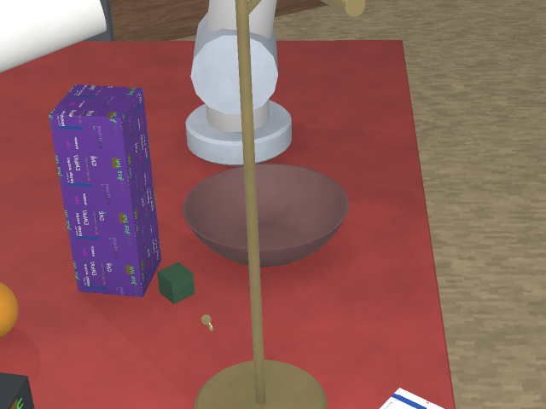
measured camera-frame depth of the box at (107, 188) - 0.924 m
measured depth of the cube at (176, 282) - 0.967 m
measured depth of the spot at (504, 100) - 2.870 m
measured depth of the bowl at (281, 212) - 1.104 m
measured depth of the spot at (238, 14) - 0.645 m
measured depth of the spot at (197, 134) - 1.223 m
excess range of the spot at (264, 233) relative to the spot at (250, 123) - 0.390 m
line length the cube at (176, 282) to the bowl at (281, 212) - 0.188 m
